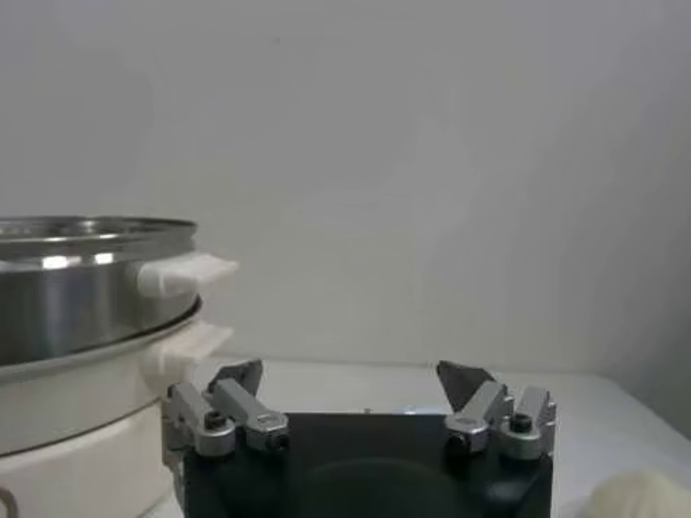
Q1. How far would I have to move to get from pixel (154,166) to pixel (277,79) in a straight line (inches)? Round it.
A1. 9 in.

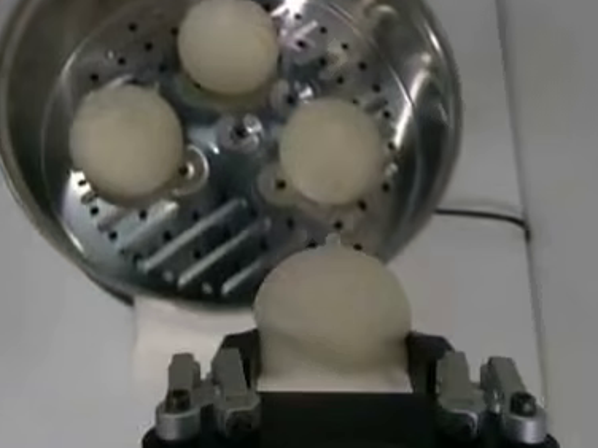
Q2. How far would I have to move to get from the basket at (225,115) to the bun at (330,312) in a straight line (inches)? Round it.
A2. 9 in.

